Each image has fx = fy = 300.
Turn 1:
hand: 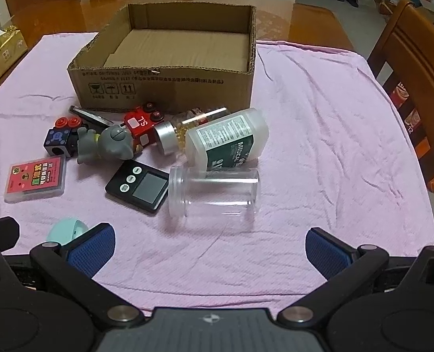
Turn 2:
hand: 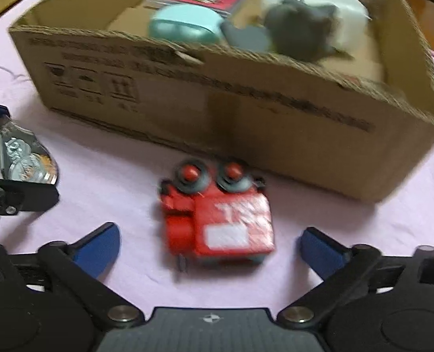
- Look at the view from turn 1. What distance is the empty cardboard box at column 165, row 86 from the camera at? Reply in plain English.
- I'd estimate 36.0 centimetres.
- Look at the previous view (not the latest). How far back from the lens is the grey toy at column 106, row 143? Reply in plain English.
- The grey toy at column 106, row 143 sits about 31.2 centimetres away.
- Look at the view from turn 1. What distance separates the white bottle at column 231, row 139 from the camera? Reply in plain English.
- Somewhere near 30.1 centimetres.
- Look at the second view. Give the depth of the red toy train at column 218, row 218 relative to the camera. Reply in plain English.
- Somewhere near 13.1 centimetres.
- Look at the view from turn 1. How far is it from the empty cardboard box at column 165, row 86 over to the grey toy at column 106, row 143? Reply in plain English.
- About 10.9 centimetres, straight-line.
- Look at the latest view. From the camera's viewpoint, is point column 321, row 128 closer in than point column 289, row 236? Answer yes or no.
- Yes
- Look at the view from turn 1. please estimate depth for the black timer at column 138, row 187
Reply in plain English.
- The depth is 32.4 centimetres.
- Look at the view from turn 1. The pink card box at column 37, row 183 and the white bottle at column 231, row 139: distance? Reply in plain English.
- Best guess: 24.1 centimetres.
